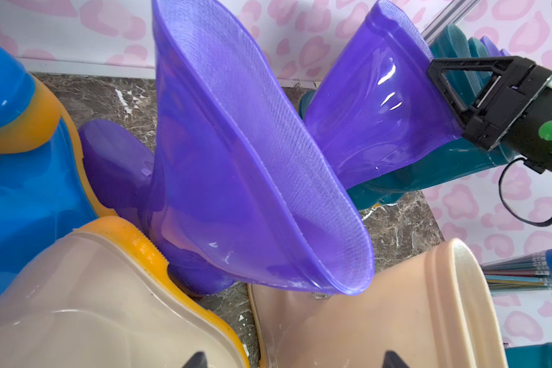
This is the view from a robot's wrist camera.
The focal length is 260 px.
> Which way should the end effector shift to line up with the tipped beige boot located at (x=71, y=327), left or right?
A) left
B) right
A) left
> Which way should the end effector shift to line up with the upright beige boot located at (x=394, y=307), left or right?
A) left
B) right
B) right
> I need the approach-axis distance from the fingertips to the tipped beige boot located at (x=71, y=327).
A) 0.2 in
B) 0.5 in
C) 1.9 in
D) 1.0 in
C) 1.9 in
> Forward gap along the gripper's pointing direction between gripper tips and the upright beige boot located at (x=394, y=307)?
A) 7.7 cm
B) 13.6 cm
A) 7.7 cm
